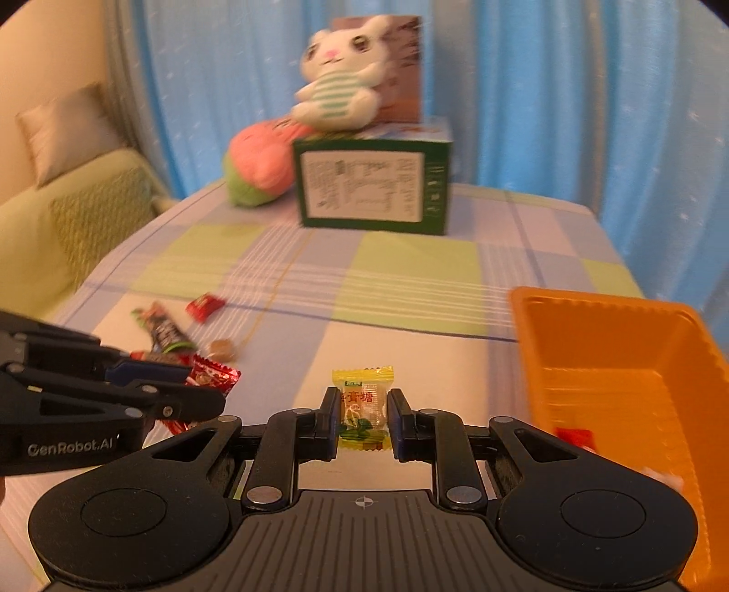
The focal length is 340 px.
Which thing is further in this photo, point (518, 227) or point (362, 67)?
point (518, 227)

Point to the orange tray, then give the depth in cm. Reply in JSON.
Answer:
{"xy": [605, 346], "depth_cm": 24.6}

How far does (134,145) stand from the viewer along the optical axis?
3.686 ft

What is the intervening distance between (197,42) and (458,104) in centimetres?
89.9

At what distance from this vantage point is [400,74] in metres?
0.42

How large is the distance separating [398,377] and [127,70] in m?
1.57

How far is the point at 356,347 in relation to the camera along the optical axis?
11.77 inches

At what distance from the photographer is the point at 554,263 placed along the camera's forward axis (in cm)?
38.4

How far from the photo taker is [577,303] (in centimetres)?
23.6

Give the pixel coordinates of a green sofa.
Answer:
(69, 213)

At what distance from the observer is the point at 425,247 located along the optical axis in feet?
1.36

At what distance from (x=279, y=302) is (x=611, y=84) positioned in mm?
693

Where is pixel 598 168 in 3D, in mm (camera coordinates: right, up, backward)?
(429, 265, -470)

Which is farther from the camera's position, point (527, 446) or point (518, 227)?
point (518, 227)

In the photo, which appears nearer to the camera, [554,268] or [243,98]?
[554,268]

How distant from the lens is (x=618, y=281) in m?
0.35

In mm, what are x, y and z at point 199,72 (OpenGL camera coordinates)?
(-542, 809, -834)

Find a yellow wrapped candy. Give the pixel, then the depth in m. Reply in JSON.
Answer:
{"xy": [363, 410], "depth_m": 0.140}

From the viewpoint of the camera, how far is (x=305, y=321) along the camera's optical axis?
12.87 inches

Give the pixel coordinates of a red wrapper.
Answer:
(574,437)

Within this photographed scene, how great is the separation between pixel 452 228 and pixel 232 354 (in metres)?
0.33
